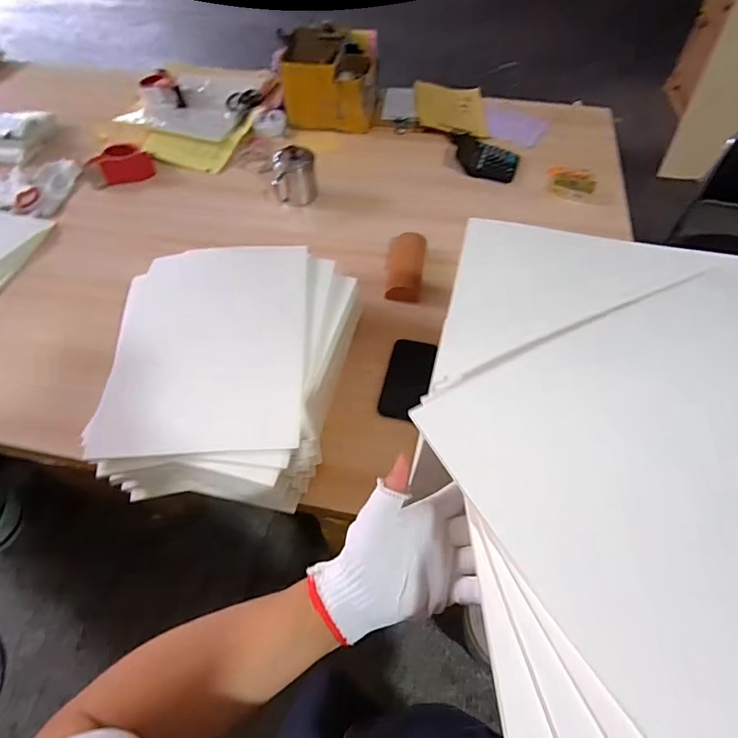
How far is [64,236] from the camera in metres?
1.027

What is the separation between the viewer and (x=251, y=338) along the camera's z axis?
2.315ft

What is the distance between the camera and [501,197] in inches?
42.63

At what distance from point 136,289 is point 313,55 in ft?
3.231

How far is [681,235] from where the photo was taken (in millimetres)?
1380

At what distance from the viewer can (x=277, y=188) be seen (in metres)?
1.029

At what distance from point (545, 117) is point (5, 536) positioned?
6.511ft

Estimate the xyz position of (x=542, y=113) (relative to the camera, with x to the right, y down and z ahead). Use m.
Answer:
(0.465, -0.688, 1.275)

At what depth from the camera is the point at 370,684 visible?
1113 millimetres

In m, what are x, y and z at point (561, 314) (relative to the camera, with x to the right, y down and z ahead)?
(0.191, -0.054, 0.471)

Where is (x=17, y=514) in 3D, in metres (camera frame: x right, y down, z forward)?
(-1.100, 0.453, 1.482)

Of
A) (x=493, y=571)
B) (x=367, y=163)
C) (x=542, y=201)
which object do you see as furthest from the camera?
(x=367, y=163)

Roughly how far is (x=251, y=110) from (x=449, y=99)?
0.536 meters

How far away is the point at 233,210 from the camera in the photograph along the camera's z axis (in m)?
1.125

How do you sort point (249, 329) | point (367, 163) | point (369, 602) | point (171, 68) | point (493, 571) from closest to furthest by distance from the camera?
point (493, 571) < point (369, 602) < point (249, 329) < point (367, 163) < point (171, 68)

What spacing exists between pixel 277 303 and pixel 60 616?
4.159 ft

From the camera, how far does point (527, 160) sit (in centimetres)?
116.7

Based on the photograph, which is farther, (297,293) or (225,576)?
(225,576)

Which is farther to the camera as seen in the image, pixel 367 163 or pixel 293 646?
pixel 367 163

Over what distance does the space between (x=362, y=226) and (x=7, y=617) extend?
5.096 feet

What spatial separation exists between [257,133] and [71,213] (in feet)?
1.600

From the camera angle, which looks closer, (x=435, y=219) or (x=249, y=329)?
(x=249, y=329)

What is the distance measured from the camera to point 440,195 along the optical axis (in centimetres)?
110.7
